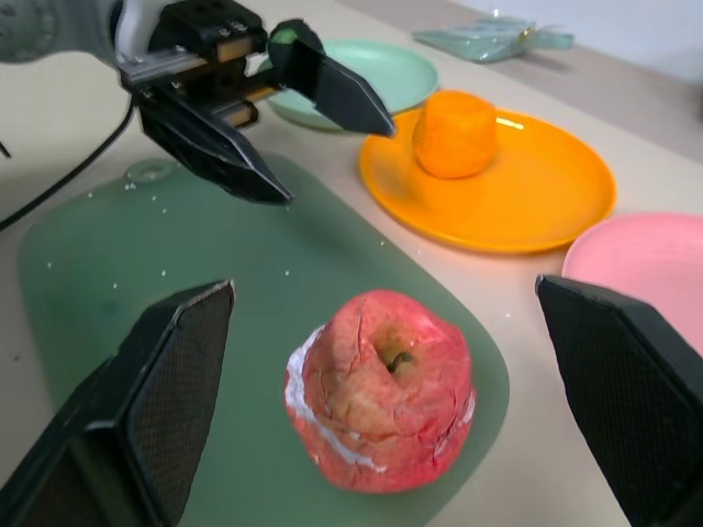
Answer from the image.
Q: Give me the depth of the orange-yellow chunk at (456, 132). Give it in cm.
A: 33.4 centimeters
Q: Next: the spot at (20, 365) or the spot at (577, 129), which is closer to the camera?
A: the spot at (20, 365)
Q: From where this photo was taken, how far away is the spot at (499, 317)? Give it in cm.
A: 25.9 centimeters
Q: Give me the depth of the spot at (328, 430). Give it in cm.
A: 15.7 centimeters
Q: closest to cam between the spot at (421, 118) and the spot at (624, 131)?
A: the spot at (421, 118)
Q: Tell me the distance between the spot at (577, 129) and the orange-yellow chunk at (456, 132). Give it in cm.
A: 17.9 centimeters
Q: How far is the spot at (421, 118) away from the spot at (624, 131)? Give it in cm.
A: 23.5 centimeters
